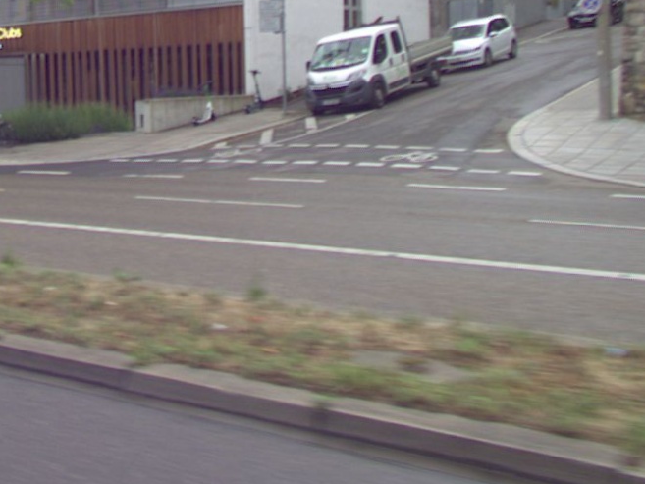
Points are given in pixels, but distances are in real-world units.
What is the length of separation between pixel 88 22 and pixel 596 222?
25794 mm

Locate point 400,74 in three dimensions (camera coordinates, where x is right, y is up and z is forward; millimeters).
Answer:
(2193, 4708, 29401)

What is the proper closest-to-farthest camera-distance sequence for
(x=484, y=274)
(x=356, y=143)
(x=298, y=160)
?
1. (x=484, y=274)
2. (x=298, y=160)
3. (x=356, y=143)

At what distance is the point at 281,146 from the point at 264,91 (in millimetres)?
9418

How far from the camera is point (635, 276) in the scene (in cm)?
880

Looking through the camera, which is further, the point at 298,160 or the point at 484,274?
the point at 298,160

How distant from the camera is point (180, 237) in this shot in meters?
10.9

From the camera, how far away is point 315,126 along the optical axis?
2632cm

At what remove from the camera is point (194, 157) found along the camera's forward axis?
22.6m

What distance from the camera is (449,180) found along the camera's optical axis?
57.6ft

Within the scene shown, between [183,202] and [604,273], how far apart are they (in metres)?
7.31

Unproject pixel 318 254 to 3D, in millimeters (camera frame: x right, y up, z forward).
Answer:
(-53, -120, 9764)

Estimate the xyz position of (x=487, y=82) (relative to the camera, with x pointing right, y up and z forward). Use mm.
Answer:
(4754, 4624, 30919)

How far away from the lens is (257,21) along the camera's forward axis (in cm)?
3149

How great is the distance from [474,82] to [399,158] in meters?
11.9

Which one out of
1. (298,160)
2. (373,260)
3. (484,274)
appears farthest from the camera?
(298,160)

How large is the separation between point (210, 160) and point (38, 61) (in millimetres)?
18201

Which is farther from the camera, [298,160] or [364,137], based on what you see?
[364,137]

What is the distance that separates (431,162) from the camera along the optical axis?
19749 millimetres

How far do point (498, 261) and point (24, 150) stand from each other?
64.1 feet

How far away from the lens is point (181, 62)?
32.8 meters

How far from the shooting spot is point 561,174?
59.1 ft

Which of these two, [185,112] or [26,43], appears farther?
[26,43]
